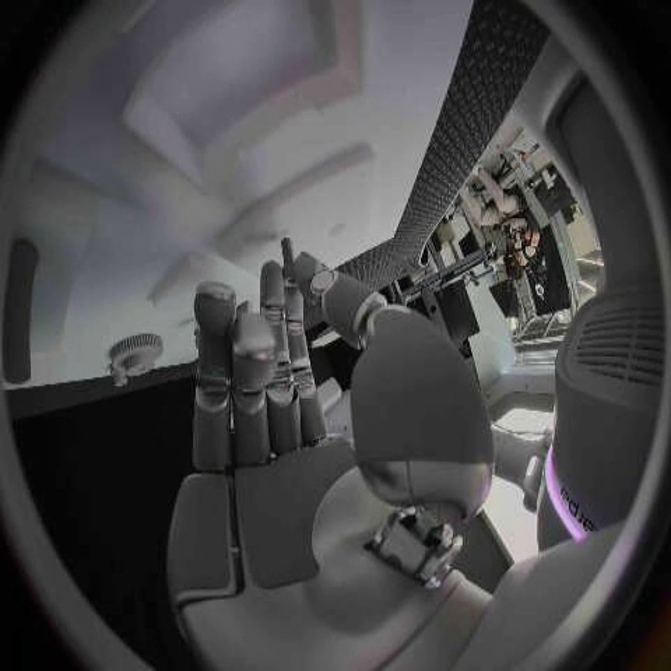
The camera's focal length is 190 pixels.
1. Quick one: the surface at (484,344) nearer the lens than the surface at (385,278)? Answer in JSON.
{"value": false}
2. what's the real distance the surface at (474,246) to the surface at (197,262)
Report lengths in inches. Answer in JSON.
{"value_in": 60.4}
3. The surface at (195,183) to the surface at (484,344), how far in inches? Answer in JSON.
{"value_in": 171.3}
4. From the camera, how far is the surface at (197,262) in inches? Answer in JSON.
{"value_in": 4.2}
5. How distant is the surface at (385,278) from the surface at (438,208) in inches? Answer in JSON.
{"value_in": 11.5}
